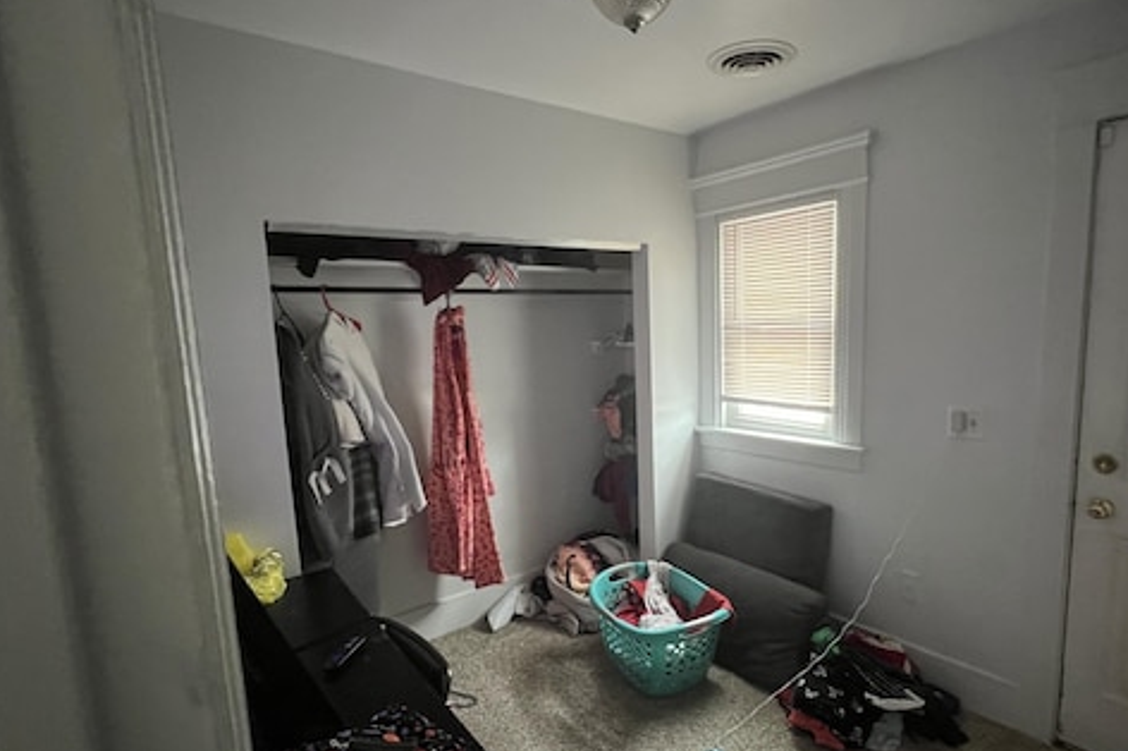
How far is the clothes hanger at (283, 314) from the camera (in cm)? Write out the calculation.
Endpoints: (273, 289), (300, 342)
True size ≈ 23.2 cm
Size in the image = sqrt((300 - 273)^2 + (342 - 289)^2) = 59 px
Focal length ≈ 590 px
Distance from the camera = focal length * true size / size in the image = 590 * 23.2 / 59 = 232.0 cm
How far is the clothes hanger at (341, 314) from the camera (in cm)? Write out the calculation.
Endpoints: (318, 289), (360, 333)
True size ≈ 24.9 cm
Size in the image = sqrt((360 - 318)^2 + (333 - 289)^2) = 61 px
Distance from the camera = focal length * true size / size in the image = 590 * 24.9 / 61 = 240.8 cm
